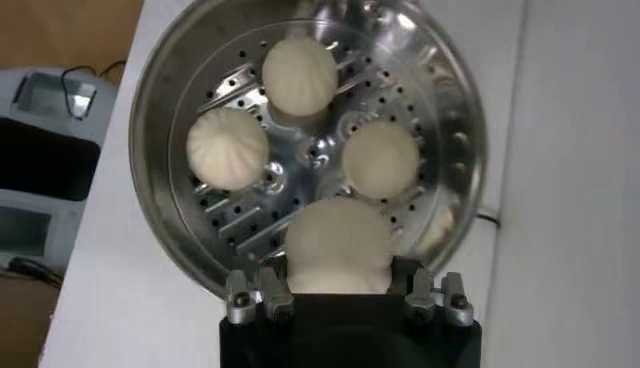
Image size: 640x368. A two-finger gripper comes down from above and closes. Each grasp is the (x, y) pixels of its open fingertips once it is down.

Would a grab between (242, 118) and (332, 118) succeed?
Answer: No

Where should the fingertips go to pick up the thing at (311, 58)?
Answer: [[254, 71], [342, 92]]

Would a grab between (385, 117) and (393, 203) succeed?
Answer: Yes

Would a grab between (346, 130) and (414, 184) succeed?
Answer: Yes

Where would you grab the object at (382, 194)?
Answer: [[357, 121], [396, 202]]

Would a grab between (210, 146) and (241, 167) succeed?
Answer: No

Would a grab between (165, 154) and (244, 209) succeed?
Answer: No

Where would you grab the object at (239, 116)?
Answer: [[218, 106], [244, 195]]

